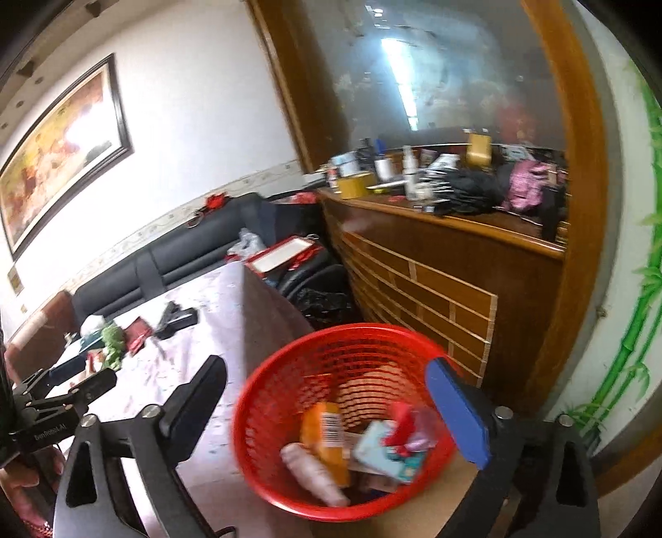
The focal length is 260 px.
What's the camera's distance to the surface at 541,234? about 9 in
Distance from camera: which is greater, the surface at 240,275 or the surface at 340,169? the surface at 340,169
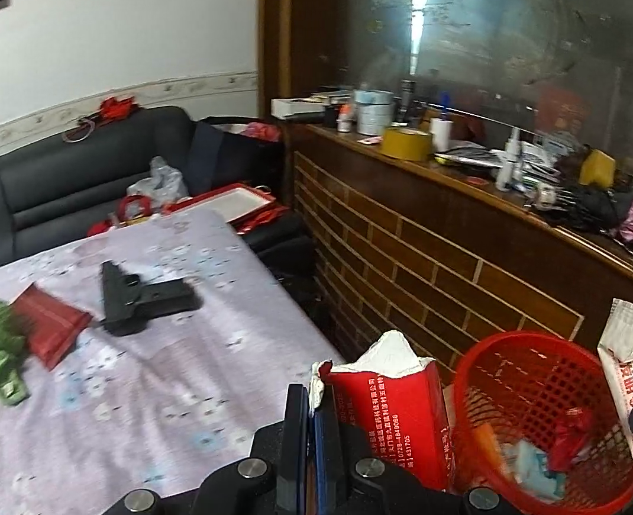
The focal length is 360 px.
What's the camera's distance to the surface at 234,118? about 54 in
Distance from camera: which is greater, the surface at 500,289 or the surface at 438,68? the surface at 438,68
